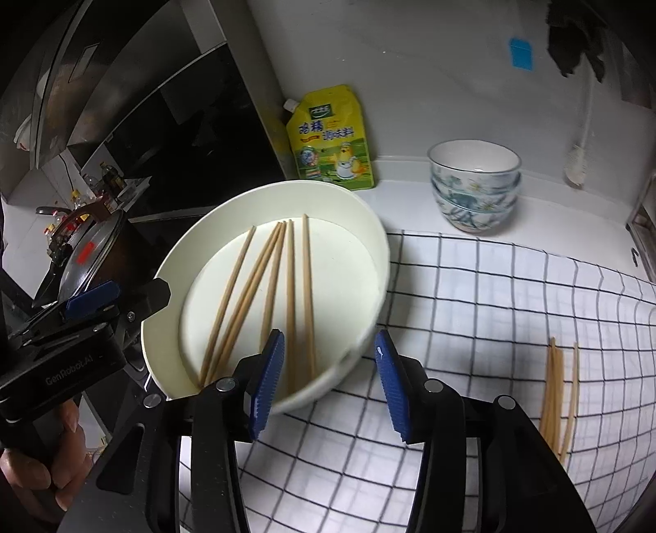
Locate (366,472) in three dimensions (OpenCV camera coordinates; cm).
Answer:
(3.2, 17.1, 17.3)

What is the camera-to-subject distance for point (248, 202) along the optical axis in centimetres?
33.3

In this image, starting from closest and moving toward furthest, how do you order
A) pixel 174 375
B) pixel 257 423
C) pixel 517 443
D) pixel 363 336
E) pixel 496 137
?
pixel 517 443
pixel 257 423
pixel 363 336
pixel 174 375
pixel 496 137

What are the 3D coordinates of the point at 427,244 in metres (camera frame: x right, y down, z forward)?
(0.116, -0.042, 0.282)

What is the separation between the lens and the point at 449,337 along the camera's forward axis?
0.746ft

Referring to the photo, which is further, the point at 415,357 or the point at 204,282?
the point at 204,282

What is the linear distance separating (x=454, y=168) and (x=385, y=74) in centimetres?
18.1

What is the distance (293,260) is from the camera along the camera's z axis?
0.304 m

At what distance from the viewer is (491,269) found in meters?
0.246

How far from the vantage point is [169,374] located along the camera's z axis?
0.213 m

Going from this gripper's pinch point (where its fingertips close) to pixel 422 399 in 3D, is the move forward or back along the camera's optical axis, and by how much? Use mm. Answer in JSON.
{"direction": "back", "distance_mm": 59}

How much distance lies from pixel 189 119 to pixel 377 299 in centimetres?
40.7

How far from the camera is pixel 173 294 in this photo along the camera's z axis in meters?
0.298

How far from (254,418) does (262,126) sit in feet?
1.171

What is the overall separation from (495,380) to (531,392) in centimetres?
4.5

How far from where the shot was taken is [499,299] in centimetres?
23.1

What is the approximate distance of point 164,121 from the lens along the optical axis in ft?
1.034

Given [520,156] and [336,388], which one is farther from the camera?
[520,156]

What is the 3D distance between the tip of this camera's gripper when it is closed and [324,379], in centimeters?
4.1

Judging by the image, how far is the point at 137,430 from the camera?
49 mm

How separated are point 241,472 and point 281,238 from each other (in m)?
0.288

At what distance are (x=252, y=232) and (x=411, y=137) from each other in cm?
28.2

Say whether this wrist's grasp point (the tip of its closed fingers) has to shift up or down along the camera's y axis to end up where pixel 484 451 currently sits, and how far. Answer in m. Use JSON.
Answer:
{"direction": "down", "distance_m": 0.016}

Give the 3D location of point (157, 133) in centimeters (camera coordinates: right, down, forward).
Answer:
(-33.6, -28.5, 34.4)

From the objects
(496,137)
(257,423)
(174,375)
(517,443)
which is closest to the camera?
(517,443)

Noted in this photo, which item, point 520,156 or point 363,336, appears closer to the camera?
point 363,336

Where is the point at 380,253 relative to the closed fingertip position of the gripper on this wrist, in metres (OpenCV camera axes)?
(0.046, -0.061, 0.104)
